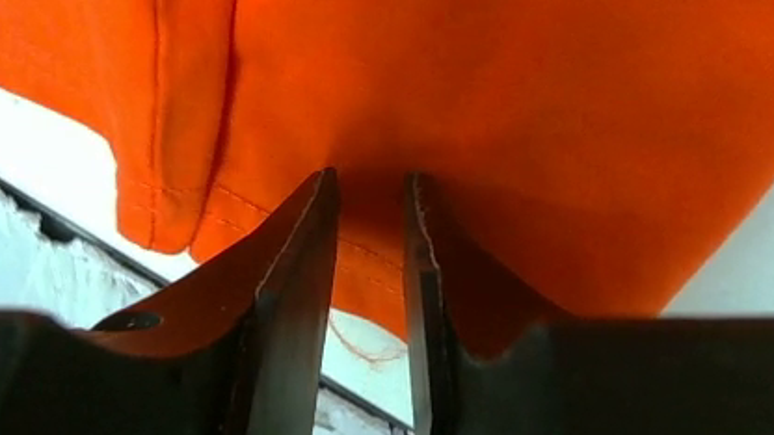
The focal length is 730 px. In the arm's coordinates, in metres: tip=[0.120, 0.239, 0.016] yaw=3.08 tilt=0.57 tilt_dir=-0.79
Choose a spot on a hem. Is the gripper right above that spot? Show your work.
Hem: pixel (365, 276)
Going straight down, the gripper lands at: (375, 185)
Error right in the image ≈ -0.002 m
Error up in the image ≈ -0.025 m
Image right, in the arm's axes = (cos(yaw), sin(yaw)) = (cos(3.08), sin(3.08)) = (-0.998, 0.062)
Image up, in the arm's axes = (-sin(yaw), cos(yaw)) = (-0.062, -0.998)
Move = error right · image right + error up · image up = -0.002 · (-0.998, 0.062) + (-0.025) · (-0.062, -0.998) = (0.004, 0.025) m
New position = tip + move = (0.120, 0.239) + (0.004, 0.025) = (0.124, 0.264) m
Length of the move = √(0.004² + 0.025²) = 0.025 m
Lined up (within 0.02 m)? 0.025 ≥ 0.02, so no
